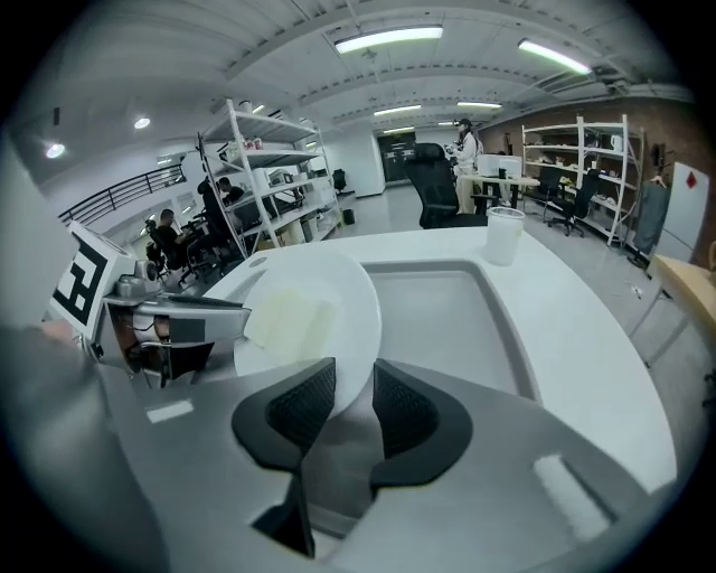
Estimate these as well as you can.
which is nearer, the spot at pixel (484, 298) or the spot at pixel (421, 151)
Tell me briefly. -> Should be the spot at pixel (484, 298).
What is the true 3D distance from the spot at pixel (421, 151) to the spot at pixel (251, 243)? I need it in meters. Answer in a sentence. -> I get 1.93 meters.
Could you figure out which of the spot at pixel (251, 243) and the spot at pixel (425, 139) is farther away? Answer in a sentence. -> I think the spot at pixel (425, 139).
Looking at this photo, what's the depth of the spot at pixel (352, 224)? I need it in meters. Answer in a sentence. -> That's 3.07 meters.
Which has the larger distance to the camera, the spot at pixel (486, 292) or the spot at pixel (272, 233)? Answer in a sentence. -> I think the spot at pixel (272, 233).
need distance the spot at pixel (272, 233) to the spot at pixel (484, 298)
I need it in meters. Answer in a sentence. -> It comes to 1.63 meters.
